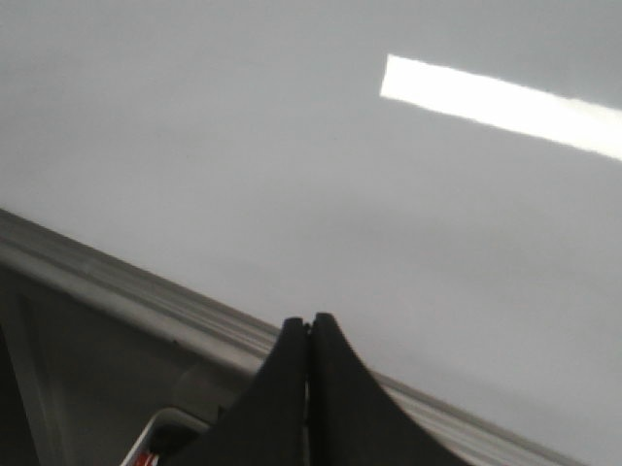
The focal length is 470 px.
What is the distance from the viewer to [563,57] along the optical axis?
0.176 m

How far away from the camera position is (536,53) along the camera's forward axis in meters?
0.178

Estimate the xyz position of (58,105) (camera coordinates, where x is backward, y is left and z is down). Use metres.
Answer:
(-0.203, 0.108, -0.050)

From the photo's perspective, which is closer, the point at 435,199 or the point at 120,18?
the point at 435,199

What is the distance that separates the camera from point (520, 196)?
0.170 metres

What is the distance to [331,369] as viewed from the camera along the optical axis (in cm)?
8.8

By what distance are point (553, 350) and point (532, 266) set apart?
29 mm

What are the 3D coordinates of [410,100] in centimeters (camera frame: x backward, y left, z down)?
(-18.1, -3.6, -4.7)

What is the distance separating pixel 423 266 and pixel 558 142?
6.6 centimetres

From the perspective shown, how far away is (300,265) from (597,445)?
0.115 meters

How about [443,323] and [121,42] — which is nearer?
[443,323]

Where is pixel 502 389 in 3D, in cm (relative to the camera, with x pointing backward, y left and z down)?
(-16.3, -6.4, 5.7)

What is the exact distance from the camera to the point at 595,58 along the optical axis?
0.175m

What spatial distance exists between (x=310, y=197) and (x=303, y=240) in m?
0.016

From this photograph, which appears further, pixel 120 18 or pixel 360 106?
pixel 120 18

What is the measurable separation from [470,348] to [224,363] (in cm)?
8.6

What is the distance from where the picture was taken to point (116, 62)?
0.663 ft

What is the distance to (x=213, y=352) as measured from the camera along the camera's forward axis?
0.551 feet

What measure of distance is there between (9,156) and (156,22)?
0.275 feet

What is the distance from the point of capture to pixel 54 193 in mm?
196

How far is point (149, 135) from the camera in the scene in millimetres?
194
